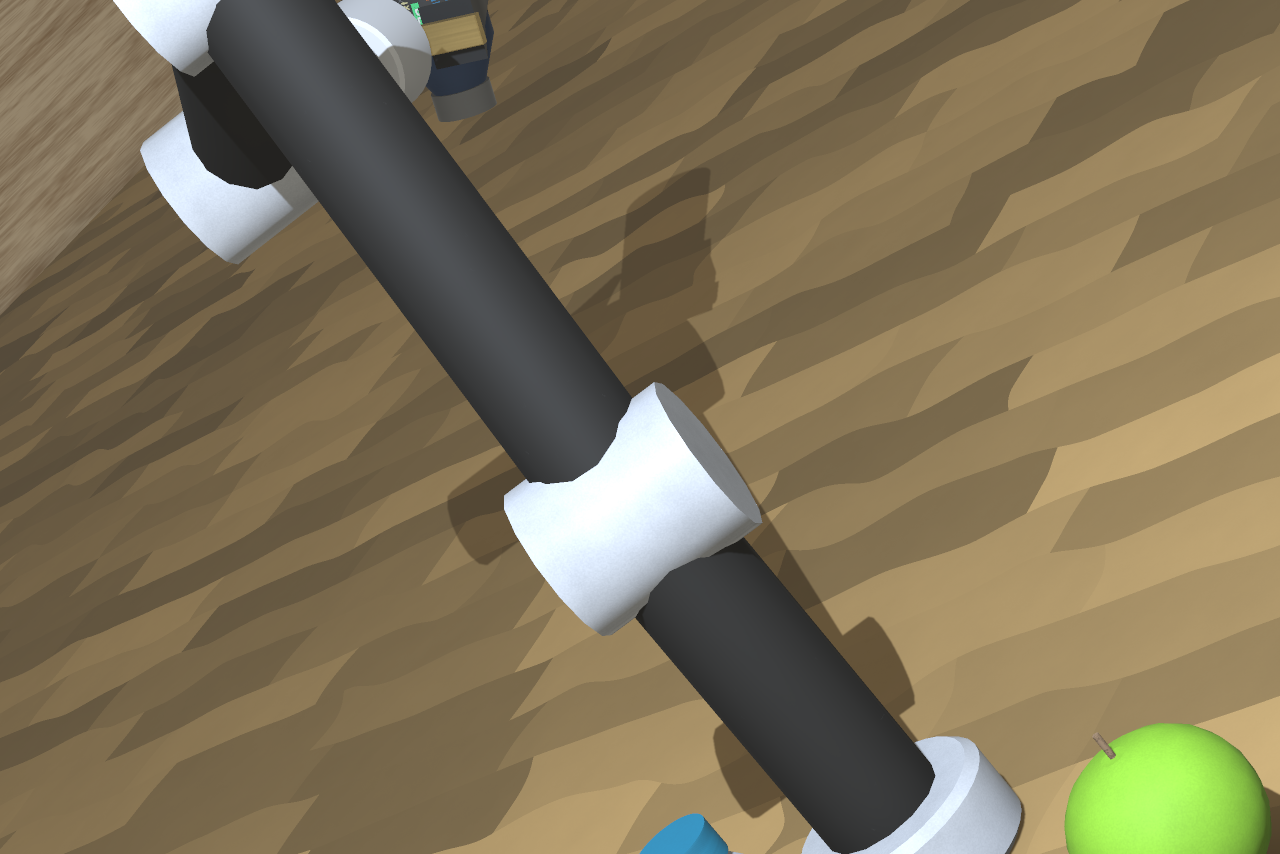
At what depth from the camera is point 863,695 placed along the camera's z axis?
1268 mm

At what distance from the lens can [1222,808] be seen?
1108 mm

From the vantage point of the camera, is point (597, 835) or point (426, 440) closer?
point (597, 835)

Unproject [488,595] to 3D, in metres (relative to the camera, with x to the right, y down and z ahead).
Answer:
(-0.088, 0.098, 1.969)

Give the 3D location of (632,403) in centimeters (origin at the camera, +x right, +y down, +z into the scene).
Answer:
(-0.3, -0.9, 123.9)

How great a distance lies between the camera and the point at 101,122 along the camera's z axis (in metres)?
4.523

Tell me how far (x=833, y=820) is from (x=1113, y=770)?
17.2 cm

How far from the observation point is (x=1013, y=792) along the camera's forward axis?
50.90 inches

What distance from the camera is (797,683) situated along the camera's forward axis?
4.098 feet

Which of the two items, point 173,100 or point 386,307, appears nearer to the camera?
point 386,307

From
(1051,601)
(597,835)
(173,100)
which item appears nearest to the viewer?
(1051,601)

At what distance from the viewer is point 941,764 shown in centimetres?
128.7

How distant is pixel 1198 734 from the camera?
112.8 cm

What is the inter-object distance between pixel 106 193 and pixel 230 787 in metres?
2.583

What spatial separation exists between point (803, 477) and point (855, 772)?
519 millimetres

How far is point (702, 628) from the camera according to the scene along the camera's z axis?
124.0cm

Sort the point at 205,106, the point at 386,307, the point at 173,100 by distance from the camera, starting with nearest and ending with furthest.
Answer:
the point at 205,106, the point at 386,307, the point at 173,100

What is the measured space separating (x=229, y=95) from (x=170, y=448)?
1.622m

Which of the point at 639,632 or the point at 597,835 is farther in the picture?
the point at 639,632

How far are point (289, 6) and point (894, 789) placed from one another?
0.366 meters

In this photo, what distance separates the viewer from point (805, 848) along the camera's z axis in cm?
130.7

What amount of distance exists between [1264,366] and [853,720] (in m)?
0.325

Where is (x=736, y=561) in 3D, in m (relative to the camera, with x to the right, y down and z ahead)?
(0.035, 0.049, 1.242)
